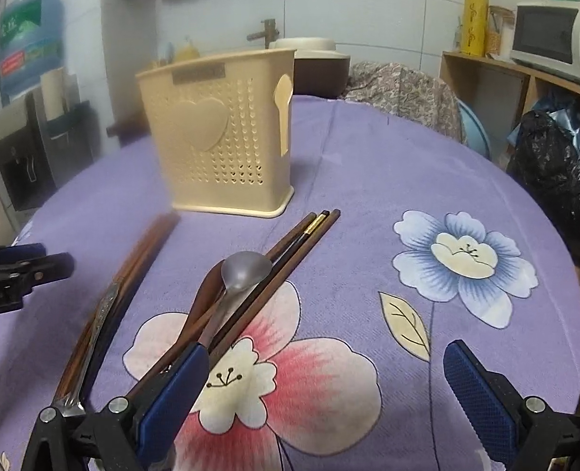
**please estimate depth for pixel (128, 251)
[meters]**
0.259m.

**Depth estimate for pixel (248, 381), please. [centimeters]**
15.3cm.

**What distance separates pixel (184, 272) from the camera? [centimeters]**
23.0cm.

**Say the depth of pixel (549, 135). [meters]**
0.425m.

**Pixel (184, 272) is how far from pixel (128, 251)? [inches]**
3.2in.

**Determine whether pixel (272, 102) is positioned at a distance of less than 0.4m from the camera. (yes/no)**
Yes.

